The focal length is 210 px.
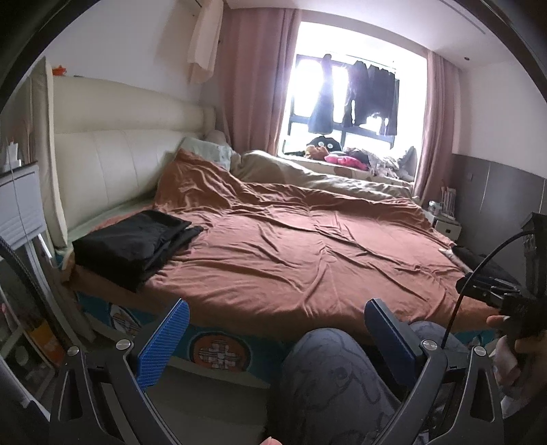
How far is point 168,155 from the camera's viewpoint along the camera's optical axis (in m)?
1.135

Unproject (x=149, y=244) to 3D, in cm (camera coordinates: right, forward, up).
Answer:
(-31.2, 45.7, -1.7)

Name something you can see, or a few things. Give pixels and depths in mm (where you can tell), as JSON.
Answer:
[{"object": "cream headboard", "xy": [113, 164], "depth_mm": 703}, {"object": "nightstand", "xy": [444, 223], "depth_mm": 1489}, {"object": "window sill", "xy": [342, 169]}, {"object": "beige blanket", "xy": [308, 175], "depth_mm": 1479}, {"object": "folded black garment", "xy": [133, 245], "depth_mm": 430}, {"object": "rumpled brown duvet", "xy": [308, 240], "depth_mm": 740}]

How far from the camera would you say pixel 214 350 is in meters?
0.461

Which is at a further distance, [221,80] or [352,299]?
[221,80]

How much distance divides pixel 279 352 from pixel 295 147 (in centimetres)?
241.4

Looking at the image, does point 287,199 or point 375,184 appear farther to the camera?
point 375,184

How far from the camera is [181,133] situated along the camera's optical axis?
51.40 inches

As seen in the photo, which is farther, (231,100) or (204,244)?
(231,100)

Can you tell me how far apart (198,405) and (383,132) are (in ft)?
9.277

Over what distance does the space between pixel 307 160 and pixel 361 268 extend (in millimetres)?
1664

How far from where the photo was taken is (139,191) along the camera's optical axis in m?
0.923

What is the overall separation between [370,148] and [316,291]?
2615 mm

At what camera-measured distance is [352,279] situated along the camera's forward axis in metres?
0.530

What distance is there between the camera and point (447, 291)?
476mm

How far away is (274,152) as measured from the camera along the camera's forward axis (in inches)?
72.09

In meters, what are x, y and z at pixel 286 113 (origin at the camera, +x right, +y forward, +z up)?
(0.110, 1.734, 1.166)

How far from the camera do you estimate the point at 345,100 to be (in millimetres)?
2018
